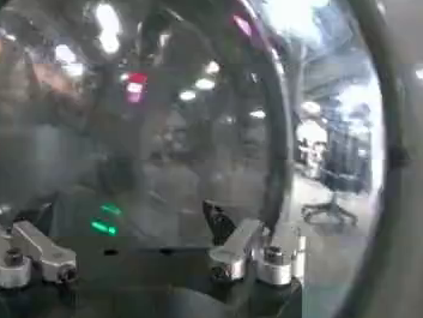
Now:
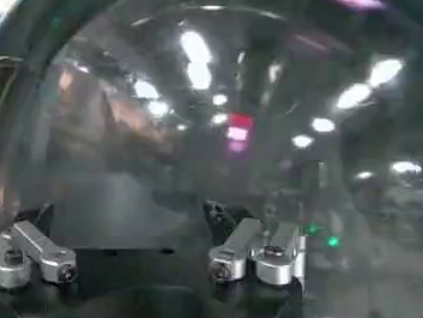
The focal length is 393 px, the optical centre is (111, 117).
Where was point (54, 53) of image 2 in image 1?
out of view
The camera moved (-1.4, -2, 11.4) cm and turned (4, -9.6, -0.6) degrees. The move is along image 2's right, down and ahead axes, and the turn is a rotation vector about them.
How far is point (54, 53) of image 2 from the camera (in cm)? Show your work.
Same point in image 1: out of view, so can't triangulate
Depth ≈ 37.2 cm
